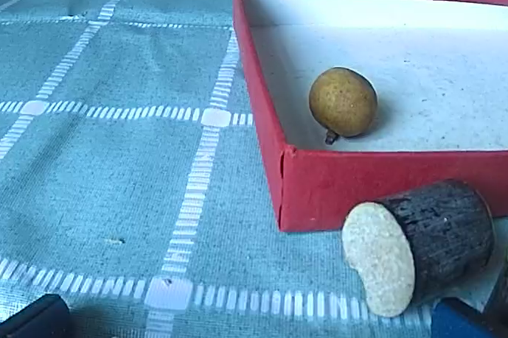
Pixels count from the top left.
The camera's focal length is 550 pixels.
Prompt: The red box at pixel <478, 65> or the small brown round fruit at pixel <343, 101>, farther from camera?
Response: red box

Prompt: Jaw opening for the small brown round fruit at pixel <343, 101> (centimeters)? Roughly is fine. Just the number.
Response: 3

